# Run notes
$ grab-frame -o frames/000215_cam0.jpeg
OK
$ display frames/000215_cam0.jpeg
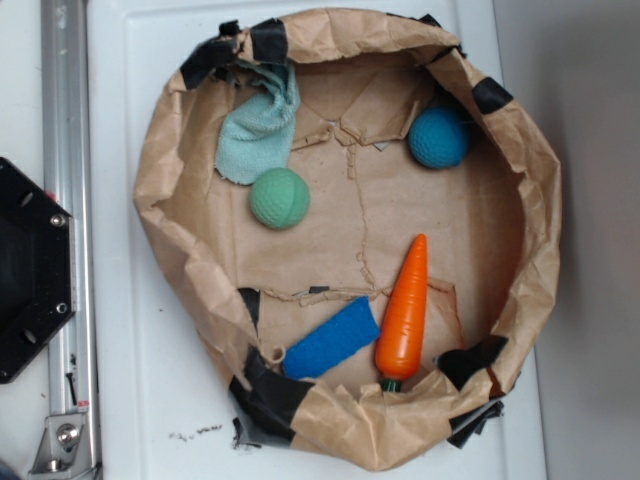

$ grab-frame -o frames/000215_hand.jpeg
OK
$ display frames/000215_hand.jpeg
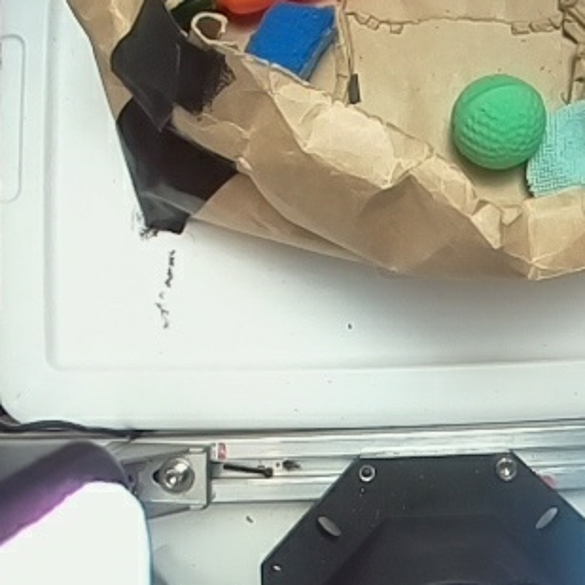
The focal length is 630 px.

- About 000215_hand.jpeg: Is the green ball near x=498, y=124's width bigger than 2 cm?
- Yes
